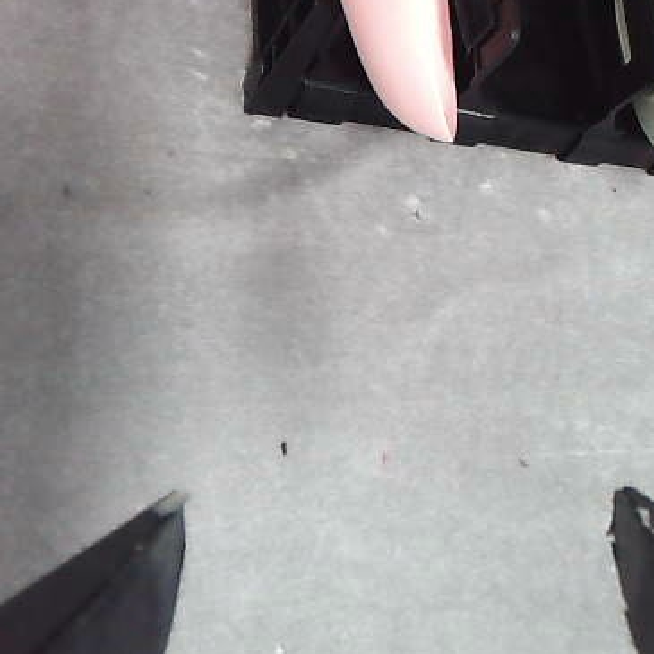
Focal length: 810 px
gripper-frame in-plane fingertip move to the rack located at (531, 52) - Right 6.2 centimetres, then up 5.5 centimetres.
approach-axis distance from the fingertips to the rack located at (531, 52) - 31.2 centimetres.
